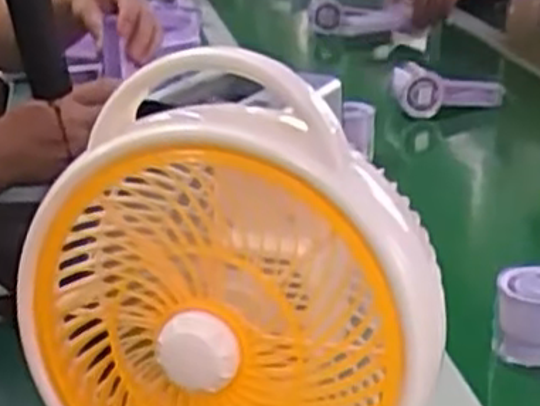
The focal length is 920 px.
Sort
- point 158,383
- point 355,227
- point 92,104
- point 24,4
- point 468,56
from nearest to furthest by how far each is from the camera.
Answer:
point 355,227
point 158,383
point 24,4
point 92,104
point 468,56

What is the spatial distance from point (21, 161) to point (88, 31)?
0.640 feet

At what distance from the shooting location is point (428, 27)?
1.558m

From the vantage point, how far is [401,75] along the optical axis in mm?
1199

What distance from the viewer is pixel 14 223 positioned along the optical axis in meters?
0.759

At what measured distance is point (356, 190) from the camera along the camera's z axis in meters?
0.395

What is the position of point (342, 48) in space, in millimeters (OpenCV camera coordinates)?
(127, -268, 1633)

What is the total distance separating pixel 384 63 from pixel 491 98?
1.410 ft

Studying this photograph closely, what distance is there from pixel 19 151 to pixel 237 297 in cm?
54.9

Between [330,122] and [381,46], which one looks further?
[381,46]

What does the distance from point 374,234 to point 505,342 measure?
0.283 meters

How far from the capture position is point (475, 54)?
5.238 feet

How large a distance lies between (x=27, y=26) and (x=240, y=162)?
18.83 inches

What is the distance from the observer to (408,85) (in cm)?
118.0

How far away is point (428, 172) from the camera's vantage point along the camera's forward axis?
4.185ft

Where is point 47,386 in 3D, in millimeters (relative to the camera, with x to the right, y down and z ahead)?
(-117, 97, 489)

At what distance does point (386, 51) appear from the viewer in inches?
64.31

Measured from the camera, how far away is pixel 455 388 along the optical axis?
55.6 centimetres

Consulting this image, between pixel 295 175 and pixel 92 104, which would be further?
pixel 92 104

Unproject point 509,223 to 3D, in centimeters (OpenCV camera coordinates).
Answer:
(47.8, 4.0, 181.6)

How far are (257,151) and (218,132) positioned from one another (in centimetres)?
1.9

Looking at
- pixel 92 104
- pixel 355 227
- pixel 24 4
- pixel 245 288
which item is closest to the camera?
pixel 355 227
